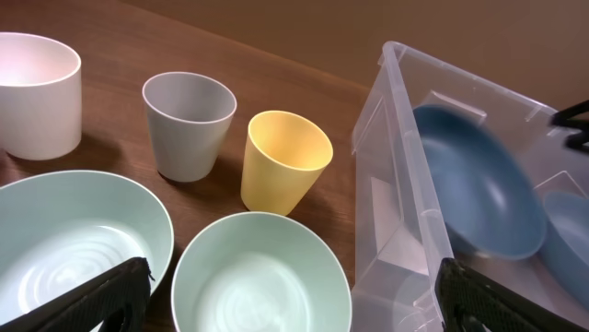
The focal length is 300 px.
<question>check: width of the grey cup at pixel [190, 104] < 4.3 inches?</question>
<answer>yes</answer>
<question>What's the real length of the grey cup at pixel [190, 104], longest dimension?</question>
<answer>4.0 inches</answer>
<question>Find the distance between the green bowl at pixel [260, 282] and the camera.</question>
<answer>9.6 inches</answer>
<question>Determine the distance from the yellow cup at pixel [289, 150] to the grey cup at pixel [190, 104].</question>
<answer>4.2 inches</answer>
